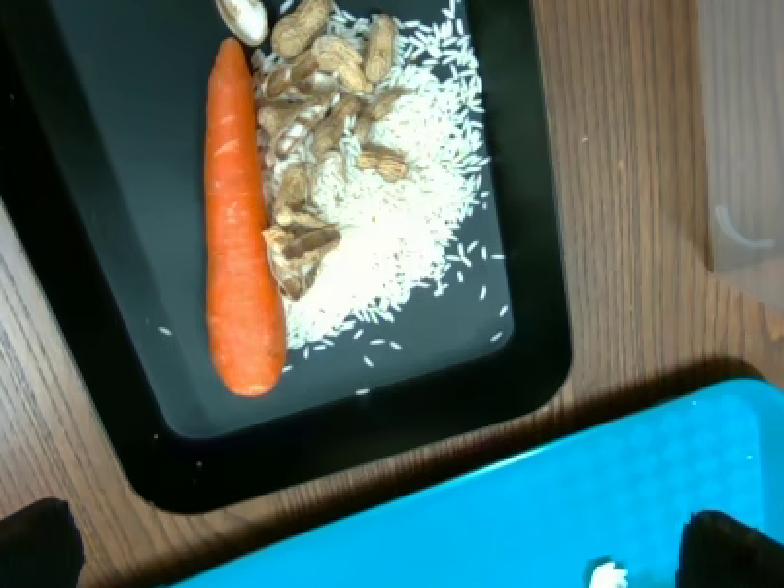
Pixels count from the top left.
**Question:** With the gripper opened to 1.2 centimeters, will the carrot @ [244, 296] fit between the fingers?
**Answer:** no

